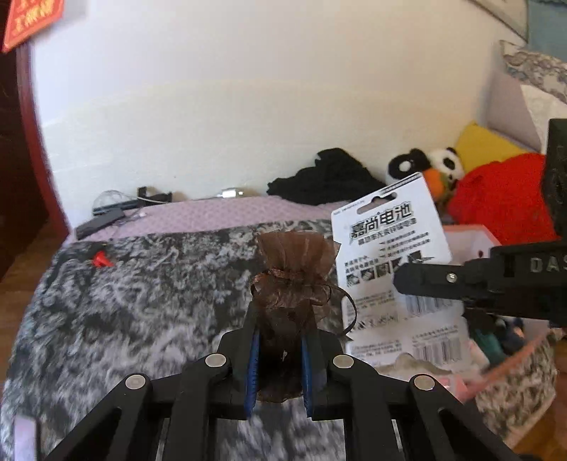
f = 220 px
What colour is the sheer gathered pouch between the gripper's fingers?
The sheer pouch is brown.
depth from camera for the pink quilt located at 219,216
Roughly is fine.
64 centimeters
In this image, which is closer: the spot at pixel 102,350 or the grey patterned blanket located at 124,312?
The spot at pixel 102,350
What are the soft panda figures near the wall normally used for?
They are normally used as cuddly toys or for decoration.
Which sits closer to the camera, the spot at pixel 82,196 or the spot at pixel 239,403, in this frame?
The spot at pixel 239,403
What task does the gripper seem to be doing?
It seems to be picking up or moving a small sheer drawstring pouch.
